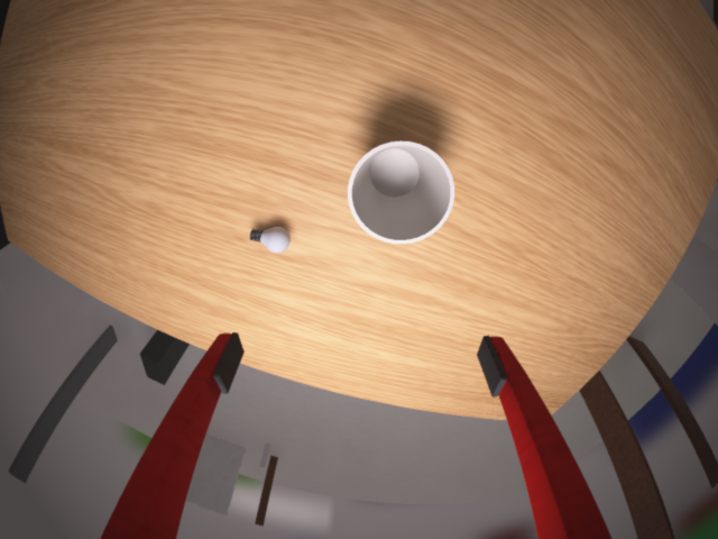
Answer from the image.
Question: How far must the end effector travel sideways and vertically to aim directly at pixel <322, 110> (cm)? Round it.
Answer: 4 left, 7 up

Question: The cup on the left side of the tool? Return a boolean.
Answer: false

Question: What's the left-right separation from the fingertips to the bulb (cm)? Round it.
Answer: 10 left

Question: In gripper-forward terms, how far away is the bulb from the tips (cm)? Round it. Number only.
Answer: 21

